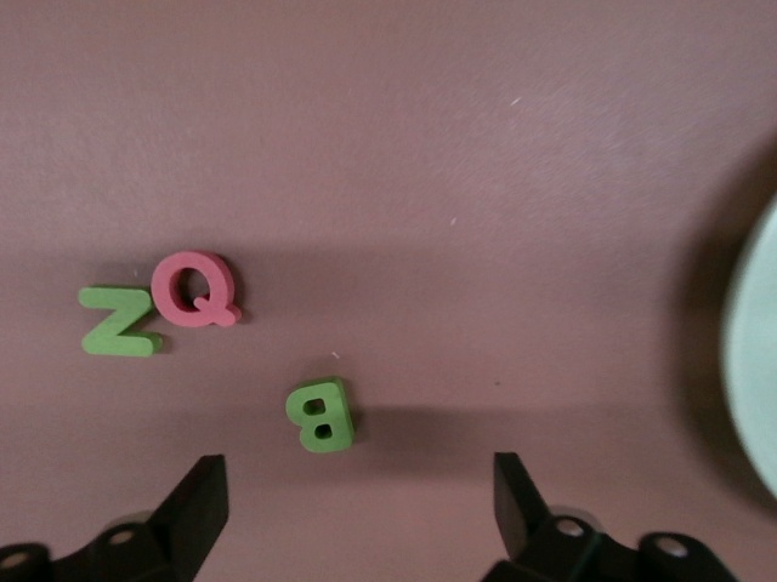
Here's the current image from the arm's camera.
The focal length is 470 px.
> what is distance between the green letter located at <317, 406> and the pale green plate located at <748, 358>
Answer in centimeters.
Roughly 18.1 cm in a straight line.
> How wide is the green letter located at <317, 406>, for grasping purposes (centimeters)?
It's about 2.3 cm across.
